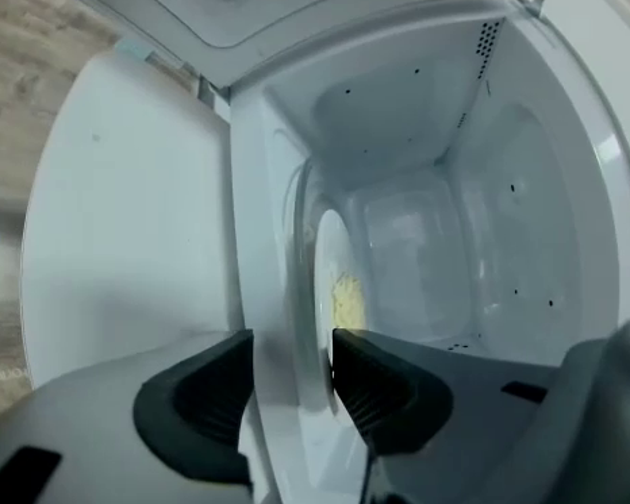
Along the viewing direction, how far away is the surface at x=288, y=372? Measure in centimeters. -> Approx. 10.5 cm
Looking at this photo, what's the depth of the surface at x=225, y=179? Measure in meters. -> Approx. 0.130 m
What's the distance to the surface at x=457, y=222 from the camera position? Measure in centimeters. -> Approx. 29.8 cm
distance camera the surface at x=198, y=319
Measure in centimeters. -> Approx. 10.2 cm
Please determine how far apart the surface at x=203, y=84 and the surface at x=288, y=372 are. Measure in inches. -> Approx. 7.6 in
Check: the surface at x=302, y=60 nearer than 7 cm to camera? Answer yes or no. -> No
